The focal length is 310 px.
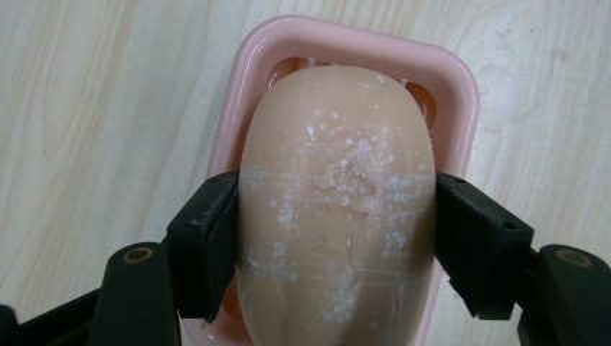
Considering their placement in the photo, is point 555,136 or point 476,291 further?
point 555,136

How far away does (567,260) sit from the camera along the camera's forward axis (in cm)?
6.3

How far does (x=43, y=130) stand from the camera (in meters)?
0.140

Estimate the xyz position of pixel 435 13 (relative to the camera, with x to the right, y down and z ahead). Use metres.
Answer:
(0.057, -0.070, 0.136)

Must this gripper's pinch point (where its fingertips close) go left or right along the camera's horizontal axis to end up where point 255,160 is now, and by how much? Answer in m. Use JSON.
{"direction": "left", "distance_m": 0.022}

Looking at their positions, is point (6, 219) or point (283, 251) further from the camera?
point (6, 219)

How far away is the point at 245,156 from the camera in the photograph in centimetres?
8.5

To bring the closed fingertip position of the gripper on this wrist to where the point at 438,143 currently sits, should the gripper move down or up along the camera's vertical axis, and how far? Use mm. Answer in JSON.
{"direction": "up", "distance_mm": 18}

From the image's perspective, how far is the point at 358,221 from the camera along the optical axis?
0.244ft

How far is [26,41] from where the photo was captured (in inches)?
5.52

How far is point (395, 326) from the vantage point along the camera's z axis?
7.7cm

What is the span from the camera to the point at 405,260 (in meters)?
0.077

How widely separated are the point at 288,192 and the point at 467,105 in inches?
2.81

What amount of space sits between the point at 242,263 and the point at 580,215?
146mm

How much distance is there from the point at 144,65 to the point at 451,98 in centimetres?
12.8

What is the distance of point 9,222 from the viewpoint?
141mm

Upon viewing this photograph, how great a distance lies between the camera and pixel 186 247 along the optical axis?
6.6 cm

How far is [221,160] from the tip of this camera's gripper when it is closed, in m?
0.042

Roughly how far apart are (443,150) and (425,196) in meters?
0.035

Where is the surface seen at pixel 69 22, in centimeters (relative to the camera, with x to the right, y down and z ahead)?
(-10.6, -6.8, 14.0)

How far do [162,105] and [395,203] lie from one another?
0.369 feet

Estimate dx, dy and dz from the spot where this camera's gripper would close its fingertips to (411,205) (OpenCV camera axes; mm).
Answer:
(17, 1, -35)

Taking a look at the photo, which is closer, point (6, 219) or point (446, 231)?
point (446, 231)

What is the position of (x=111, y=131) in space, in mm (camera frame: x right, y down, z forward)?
(-87, -19, 139)

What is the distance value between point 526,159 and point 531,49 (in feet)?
0.157
